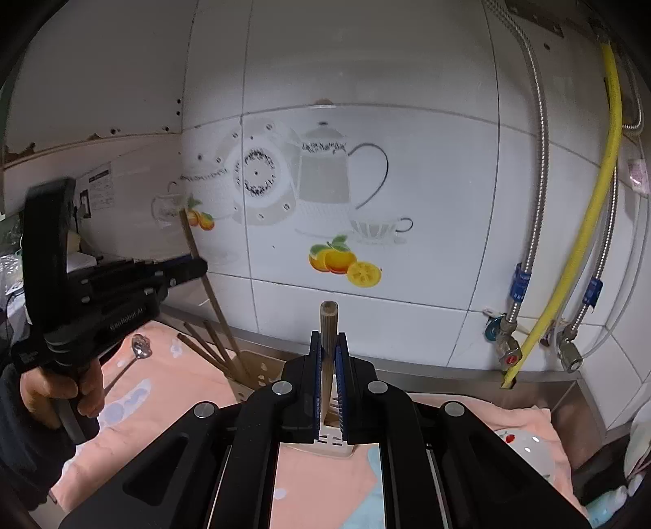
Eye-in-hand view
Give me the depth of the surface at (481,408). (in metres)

Around 0.316 m.

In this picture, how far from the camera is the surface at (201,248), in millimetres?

Around 391 mm.

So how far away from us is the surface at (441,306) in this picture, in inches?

Around 12.4 in.

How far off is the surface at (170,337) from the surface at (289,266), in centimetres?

Around 35.7 cm.

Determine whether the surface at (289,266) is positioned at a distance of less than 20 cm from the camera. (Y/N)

N.

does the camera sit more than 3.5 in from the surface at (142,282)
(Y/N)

Y.

